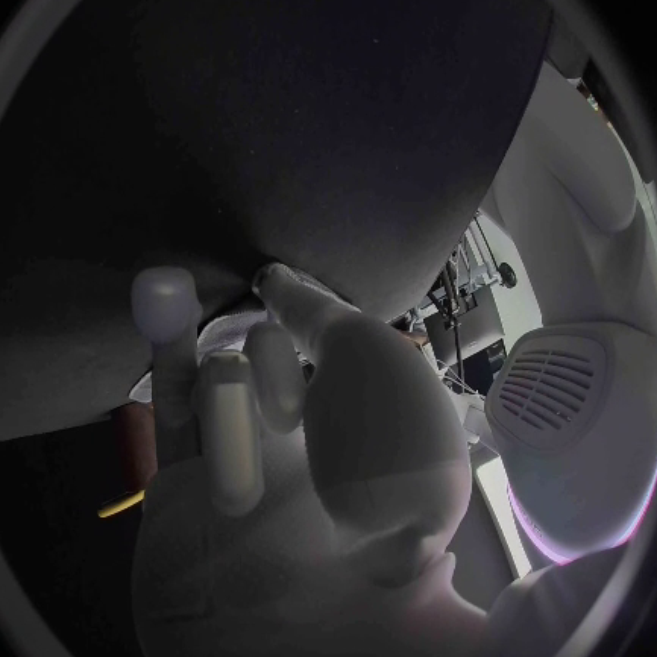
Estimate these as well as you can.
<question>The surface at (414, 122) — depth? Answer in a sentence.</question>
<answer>I'd say 6.0 centimeters.</answer>
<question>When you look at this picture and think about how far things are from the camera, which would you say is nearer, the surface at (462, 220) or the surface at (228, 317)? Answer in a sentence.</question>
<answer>The nearer one is the surface at (228, 317).</answer>
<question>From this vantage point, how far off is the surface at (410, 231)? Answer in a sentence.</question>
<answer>It's roughly 14.7 centimeters from the lens.</answer>
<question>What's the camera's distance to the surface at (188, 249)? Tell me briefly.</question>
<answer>6.9 centimeters from the camera.</answer>
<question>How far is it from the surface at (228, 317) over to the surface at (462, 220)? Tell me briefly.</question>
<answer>roughly 21.1 centimeters</answer>
